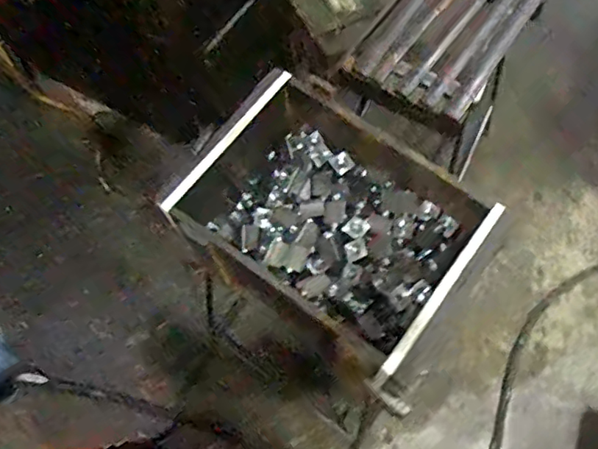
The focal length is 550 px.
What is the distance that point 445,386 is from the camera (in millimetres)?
1391

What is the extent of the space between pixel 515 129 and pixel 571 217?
1.024 ft

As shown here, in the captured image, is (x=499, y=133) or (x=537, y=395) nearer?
(x=537, y=395)

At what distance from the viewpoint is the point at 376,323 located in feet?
2.21

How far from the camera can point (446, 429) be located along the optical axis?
135.3 centimetres

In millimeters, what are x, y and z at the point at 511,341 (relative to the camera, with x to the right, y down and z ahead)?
(569, 314, 1433)

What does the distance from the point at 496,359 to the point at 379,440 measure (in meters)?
0.37

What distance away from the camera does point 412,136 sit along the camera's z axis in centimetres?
102.1

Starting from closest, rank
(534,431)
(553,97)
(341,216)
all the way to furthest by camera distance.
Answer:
1. (341,216)
2. (534,431)
3. (553,97)

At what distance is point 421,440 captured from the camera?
53.13 inches

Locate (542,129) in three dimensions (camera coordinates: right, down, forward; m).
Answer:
(0.741, -0.290, 1.624)

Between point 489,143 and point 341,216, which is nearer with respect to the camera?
point 341,216

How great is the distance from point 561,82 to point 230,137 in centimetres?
126.2

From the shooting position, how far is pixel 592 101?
1584 millimetres

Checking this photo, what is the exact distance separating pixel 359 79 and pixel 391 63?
0.07 metres

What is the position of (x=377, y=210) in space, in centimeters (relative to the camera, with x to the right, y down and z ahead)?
(10.1, -1.8, 70.0)

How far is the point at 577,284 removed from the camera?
4.873ft

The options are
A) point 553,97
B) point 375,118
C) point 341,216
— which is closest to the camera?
point 341,216

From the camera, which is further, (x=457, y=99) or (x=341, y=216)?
(x=457, y=99)

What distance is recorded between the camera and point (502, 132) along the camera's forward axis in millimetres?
1629

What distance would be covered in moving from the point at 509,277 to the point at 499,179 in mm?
348

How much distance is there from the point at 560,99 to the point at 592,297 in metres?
0.59

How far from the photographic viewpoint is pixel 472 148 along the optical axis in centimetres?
152.8
